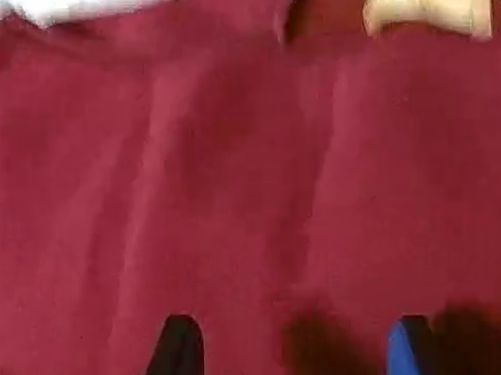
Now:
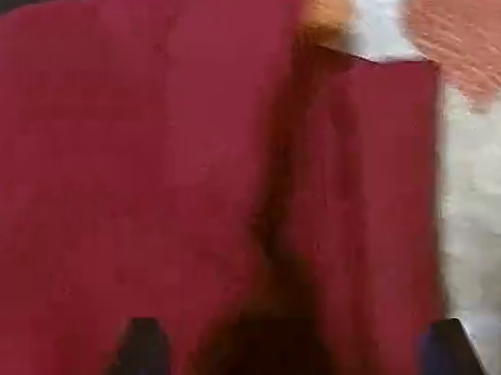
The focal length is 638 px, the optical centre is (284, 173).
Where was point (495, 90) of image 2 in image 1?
out of view
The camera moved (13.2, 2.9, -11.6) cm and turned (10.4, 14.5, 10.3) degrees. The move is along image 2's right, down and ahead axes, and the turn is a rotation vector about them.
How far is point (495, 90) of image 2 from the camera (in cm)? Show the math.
Match in image 1: out of view, so can't triangulate
Estimated depth ≈ 26.5 cm
